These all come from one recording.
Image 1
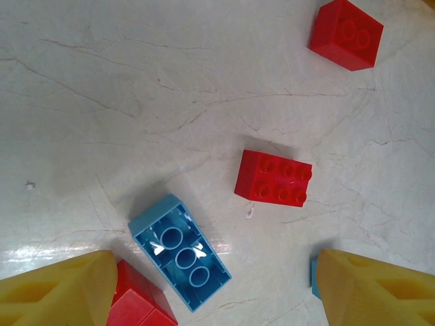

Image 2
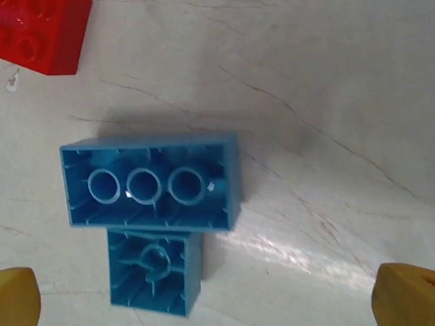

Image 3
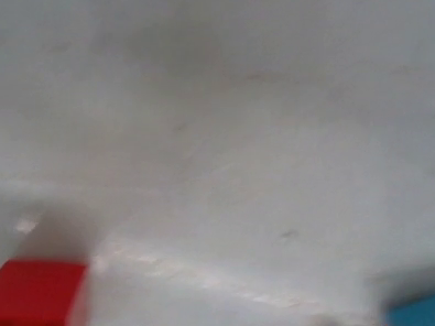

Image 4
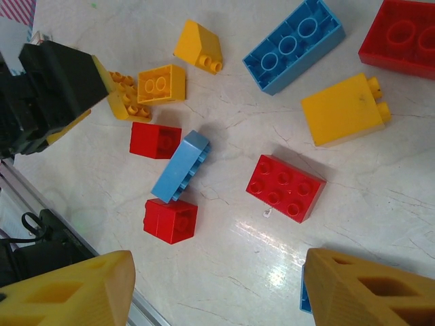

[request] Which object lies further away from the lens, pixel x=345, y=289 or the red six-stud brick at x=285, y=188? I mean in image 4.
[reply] red six-stud brick at x=285, y=188
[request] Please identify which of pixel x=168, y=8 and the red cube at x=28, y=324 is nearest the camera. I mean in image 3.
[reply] red cube at x=28, y=324
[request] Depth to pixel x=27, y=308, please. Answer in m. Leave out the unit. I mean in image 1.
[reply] 0.057
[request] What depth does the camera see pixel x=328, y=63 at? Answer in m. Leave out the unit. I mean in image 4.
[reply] 0.190
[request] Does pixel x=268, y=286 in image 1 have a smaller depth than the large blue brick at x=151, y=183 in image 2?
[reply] no
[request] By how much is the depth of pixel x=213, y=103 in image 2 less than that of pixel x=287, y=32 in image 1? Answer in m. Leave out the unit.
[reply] 0.039
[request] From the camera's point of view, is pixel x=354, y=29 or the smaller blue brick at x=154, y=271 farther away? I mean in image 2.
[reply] smaller blue brick at x=154, y=271
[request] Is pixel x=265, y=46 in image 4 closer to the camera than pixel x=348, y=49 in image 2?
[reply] no
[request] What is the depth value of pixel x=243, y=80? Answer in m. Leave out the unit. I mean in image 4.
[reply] 0.230
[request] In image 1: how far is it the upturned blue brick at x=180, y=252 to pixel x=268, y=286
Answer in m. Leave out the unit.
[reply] 0.097
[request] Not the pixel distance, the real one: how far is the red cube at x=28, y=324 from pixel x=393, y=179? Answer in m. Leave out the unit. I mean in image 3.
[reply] 0.142
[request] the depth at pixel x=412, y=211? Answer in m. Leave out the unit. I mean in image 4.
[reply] 0.163
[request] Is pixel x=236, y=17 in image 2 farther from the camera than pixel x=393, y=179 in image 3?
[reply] no
